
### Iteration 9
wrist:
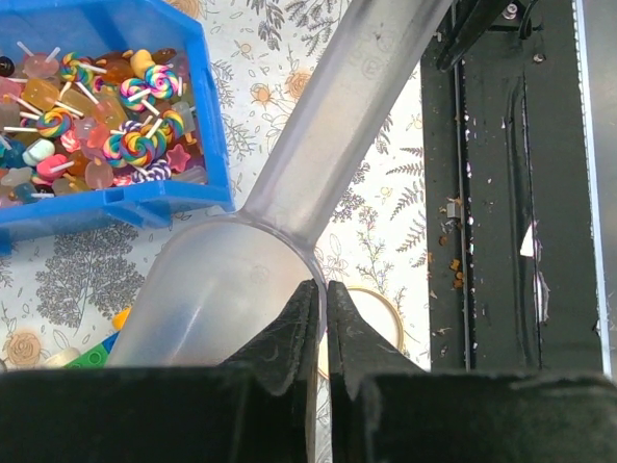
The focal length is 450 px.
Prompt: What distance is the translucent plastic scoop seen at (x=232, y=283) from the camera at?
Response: 141 mm

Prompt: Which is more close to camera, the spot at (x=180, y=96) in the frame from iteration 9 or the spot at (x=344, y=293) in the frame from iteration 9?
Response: the spot at (x=344, y=293) in the frame from iteration 9


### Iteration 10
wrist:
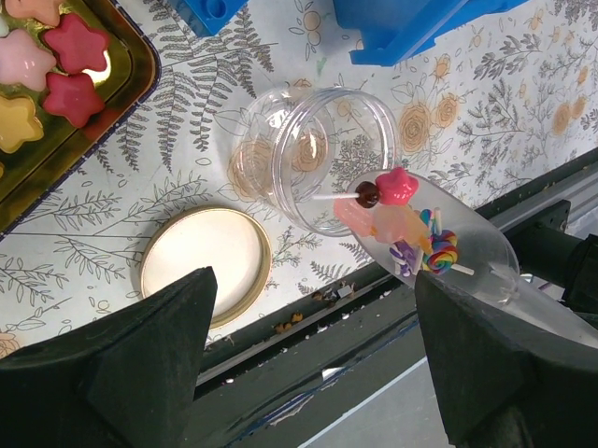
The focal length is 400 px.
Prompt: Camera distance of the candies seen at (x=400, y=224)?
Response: 226 mm


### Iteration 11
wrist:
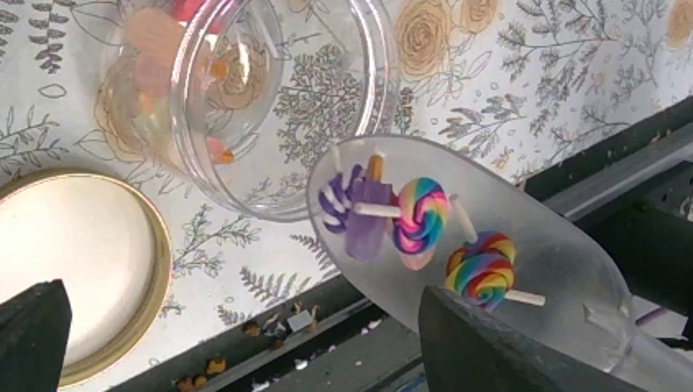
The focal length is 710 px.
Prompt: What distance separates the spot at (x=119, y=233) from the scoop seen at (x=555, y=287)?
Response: 156 mm


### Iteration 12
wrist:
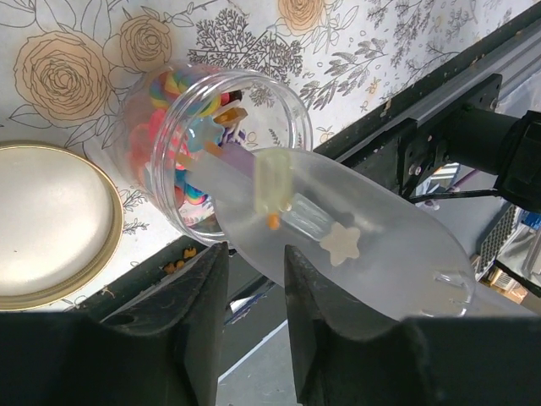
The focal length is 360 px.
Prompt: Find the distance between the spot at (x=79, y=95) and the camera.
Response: 165 mm

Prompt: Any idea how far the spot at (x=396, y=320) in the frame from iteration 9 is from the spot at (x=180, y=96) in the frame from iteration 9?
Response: 263 mm

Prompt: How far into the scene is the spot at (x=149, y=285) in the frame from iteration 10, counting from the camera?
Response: 245 mm


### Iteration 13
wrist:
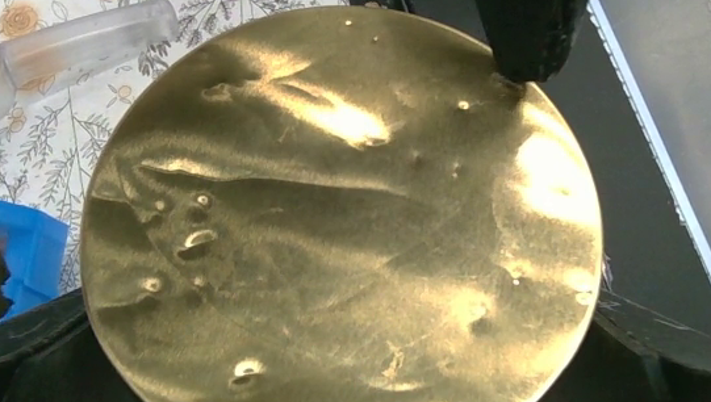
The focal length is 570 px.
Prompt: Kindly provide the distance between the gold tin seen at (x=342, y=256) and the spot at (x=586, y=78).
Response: 339 mm

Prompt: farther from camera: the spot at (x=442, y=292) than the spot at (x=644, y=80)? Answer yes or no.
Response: no

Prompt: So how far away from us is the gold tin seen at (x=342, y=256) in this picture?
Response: 85 mm

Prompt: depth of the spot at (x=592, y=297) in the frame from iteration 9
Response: 400 mm

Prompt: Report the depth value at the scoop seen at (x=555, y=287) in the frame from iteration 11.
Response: 245 mm

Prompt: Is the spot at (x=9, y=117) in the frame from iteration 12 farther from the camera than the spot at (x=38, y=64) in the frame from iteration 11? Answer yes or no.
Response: no

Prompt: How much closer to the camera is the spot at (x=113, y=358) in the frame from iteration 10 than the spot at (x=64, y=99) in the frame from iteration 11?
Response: 154 mm

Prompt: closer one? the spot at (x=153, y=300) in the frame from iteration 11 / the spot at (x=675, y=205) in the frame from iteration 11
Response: the spot at (x=153, y=300) in the frame from iteration 11

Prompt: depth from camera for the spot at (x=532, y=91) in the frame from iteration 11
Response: 421 mm

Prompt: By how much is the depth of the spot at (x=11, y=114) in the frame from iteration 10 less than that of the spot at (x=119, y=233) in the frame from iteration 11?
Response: 90 mm

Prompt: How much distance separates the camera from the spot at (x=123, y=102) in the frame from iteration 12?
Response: 180 mm

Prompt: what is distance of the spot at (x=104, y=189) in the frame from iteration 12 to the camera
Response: 188 mm

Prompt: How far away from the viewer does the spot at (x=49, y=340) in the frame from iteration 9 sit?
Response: 385 mm

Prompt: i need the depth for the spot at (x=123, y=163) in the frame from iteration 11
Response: 255 mm

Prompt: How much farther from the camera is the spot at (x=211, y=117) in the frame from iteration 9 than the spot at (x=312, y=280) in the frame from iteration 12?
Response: 266 mm

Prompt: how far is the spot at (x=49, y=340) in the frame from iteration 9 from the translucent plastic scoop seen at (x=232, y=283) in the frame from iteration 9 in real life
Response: 321 mm

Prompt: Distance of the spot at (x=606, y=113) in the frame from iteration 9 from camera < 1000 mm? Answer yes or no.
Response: yes

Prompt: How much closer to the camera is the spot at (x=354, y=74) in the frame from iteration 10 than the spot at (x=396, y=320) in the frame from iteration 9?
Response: 109 mm

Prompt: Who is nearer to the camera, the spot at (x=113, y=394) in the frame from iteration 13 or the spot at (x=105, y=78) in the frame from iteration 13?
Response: the spot at (x=113, y=394) in the frame from iteration 13

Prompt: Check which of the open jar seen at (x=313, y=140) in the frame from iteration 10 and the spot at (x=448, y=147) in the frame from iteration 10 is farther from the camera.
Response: the spot at (x=448, y=147) in the frame from iteration 10

